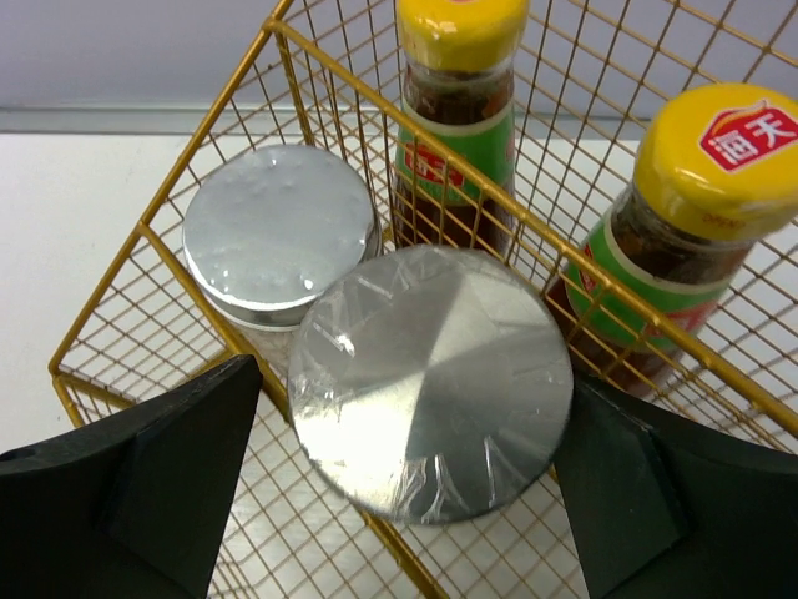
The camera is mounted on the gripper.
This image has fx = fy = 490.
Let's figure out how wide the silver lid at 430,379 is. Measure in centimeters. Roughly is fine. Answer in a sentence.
My estimate is 7 centimetres.
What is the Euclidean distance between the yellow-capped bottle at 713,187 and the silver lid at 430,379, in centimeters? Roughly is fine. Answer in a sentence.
I'd say 7 centimetres.
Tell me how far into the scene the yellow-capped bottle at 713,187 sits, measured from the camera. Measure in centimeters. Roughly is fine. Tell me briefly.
9 centimetres.
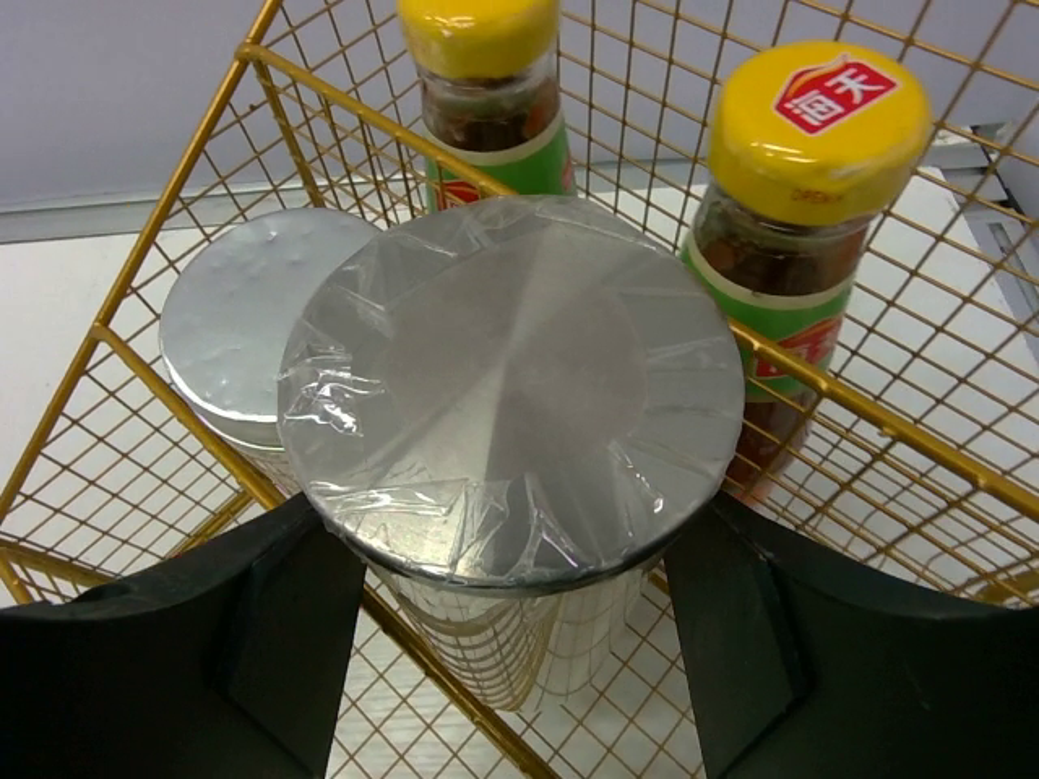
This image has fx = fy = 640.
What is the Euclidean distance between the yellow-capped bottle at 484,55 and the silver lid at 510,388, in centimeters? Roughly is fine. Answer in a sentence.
I'd say 7 centimetres.
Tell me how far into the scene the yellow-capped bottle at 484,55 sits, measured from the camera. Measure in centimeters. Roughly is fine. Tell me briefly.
13 centimetres.
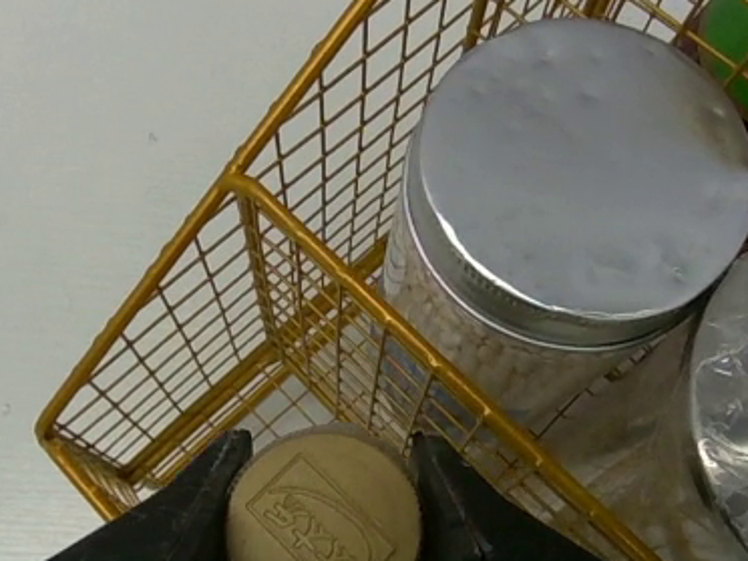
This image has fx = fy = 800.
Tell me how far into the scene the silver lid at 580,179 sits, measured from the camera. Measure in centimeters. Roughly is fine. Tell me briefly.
13 centimetres.
